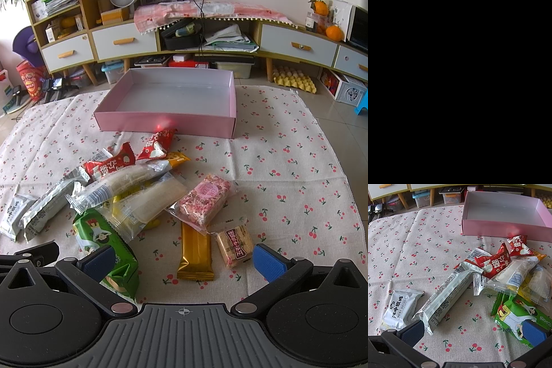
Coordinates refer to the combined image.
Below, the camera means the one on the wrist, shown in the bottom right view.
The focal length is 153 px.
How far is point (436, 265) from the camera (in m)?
0.301
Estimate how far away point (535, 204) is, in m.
0.442
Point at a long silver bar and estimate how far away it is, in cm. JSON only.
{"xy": [447, 295], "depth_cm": 23.0}
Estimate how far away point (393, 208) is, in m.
1.083
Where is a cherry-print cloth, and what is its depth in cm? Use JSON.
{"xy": [397, 253], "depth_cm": 33.1}
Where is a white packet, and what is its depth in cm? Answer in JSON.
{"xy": [401, 307], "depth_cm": 23.2}
